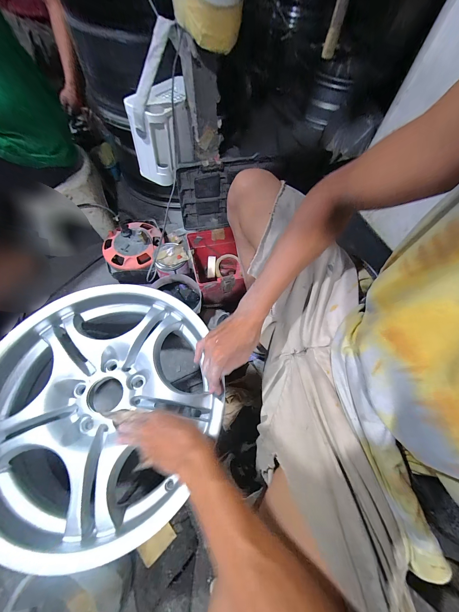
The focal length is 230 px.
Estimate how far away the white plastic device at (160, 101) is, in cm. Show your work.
Opposite edges: (158, 15), (162, 186)
Real size ≈ 38.0 cm
Size in the image = √((162 − 158)² + (186 − 15)²) = 171 px
Distance = focal length × real size ÷ size in the image = 230 × 38.0 ÷ 171 = 51.1 cm
